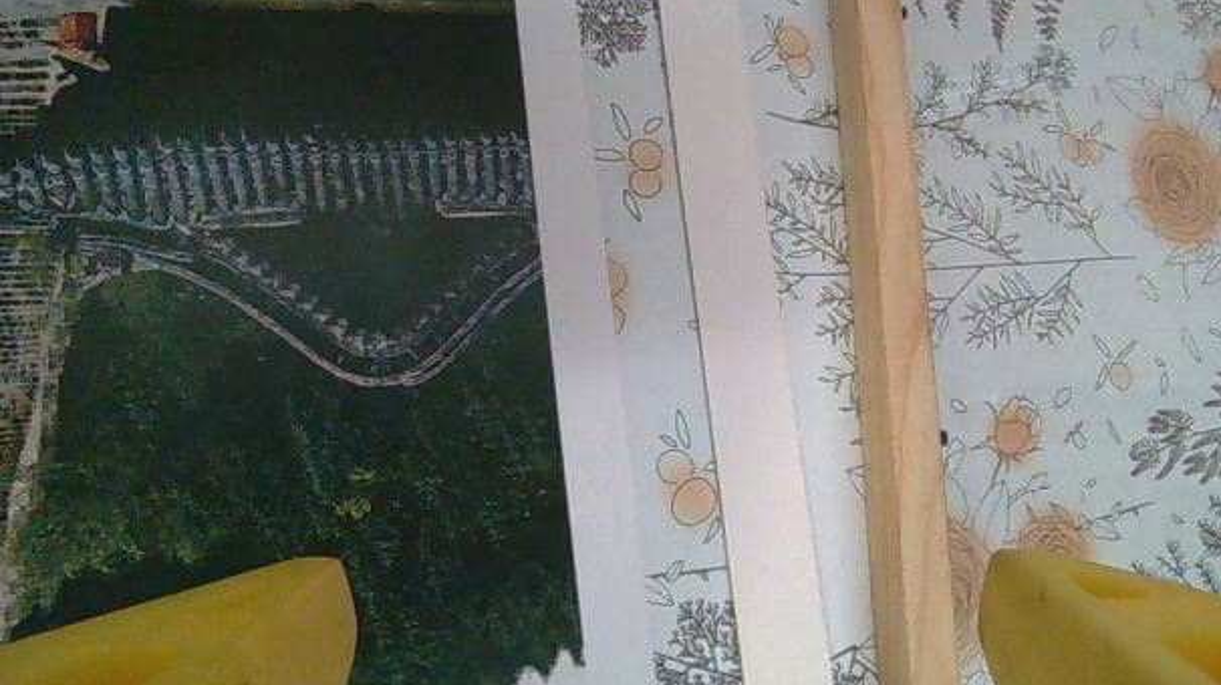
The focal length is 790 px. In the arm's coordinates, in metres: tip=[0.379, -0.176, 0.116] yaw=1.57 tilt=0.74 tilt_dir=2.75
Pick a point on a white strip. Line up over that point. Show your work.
White strip: at (585, 353)
Going straight down, the gripper lands at: (527, 540)
Offset right in the picture ≈ 0.013 m
Offset up in the picture ≈ 0.044 m
Picture right, in the arm's axes = (cos(yaw), sin(yaw)) = (cos(1.57), sin(1.57)) = (0.001, 1.000)
Picture up, in the arm's axes = (-sin(yaw), cos(yaw)) = (-1.000, 0.001)
Move = offset right * picture right + offset up * picture up = 0.013 * (0.001, 1.000) + 0.044 * (-1.000, 0.001) = (-0.044, 0.013) m
Goal = tip + move = (0.379, -0.176) + (-0.044, 0.013) = (0.335, -0.163) m
Length of the move = sqrt((-0.044)^2 + 0.013^2) = 0.046 m
Lined up before moving (within 0.02 m)? 0.046 >= 0.02, so no
